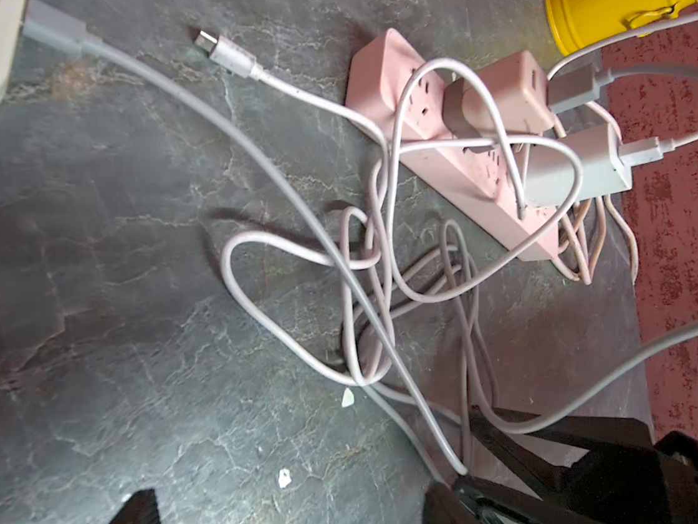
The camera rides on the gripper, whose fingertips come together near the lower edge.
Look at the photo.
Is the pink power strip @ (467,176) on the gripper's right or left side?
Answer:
Right, I think.
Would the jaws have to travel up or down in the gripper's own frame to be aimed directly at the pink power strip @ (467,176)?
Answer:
Move up.
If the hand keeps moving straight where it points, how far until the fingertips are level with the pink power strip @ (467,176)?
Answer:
18.6 cm from the fingertips.
